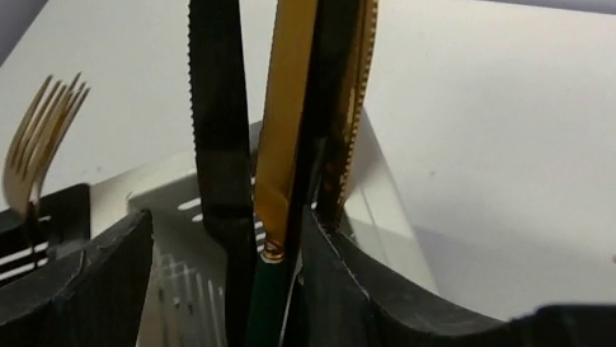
1. Is the gold fork near 50,115 left or right of the gripper, and by how much? (in mm)
Left by 61 mm.
2. depth of the gold fork near 50,115
(in mm)
169 mm.
